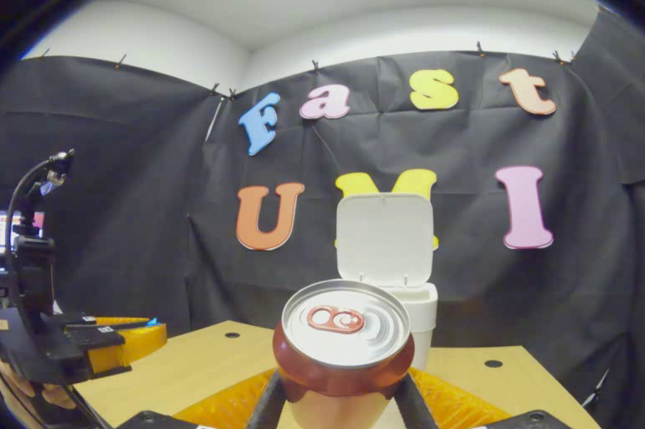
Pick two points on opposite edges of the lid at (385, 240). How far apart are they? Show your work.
Physical size: about 18.9 cm
Edge pixels: (337, 240), (433, 240)
Size in pixels = 433 - 337 = 96 px
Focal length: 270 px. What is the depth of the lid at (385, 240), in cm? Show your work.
Depth = focal length * physical size / size in pixels = 270 * 18.9 / 96 = 53.2 cm
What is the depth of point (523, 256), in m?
0.693
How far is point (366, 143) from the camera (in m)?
0.911
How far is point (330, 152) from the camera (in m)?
0.956
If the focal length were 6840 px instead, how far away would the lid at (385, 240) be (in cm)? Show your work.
Depth = focal length * physical size / size in pixels = 6840 * 18.9 / 96 = 1346.6 cm
